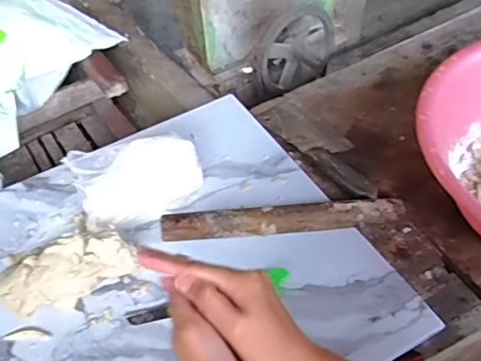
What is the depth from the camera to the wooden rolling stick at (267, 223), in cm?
66.3
